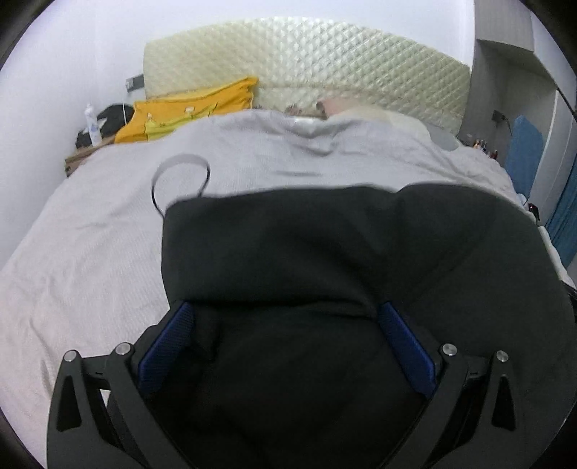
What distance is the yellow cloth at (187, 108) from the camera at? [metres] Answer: 0.729 metres or so.
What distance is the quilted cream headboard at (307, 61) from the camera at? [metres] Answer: 0.746 metres or so.
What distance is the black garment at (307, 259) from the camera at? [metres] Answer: 0.116 metres or so.
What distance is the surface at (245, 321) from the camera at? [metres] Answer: 0.110 metres or so.
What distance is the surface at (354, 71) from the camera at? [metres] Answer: 0.758 metres or so.
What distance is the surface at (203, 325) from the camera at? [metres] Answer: 0.104 metres or so.
